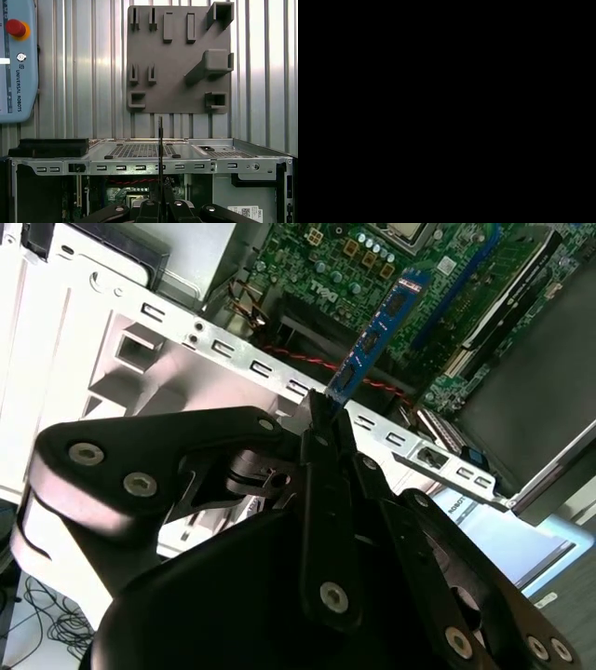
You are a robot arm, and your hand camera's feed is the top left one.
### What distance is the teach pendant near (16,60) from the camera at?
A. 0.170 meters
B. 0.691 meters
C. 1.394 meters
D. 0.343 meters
D

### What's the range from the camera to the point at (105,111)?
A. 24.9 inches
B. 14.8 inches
B

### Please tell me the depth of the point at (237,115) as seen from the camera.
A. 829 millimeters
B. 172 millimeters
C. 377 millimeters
C

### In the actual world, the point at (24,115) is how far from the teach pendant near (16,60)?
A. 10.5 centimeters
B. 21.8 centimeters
A

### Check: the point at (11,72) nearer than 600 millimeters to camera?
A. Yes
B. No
A

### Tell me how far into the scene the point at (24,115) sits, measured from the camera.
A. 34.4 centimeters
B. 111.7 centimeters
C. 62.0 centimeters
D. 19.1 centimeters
A

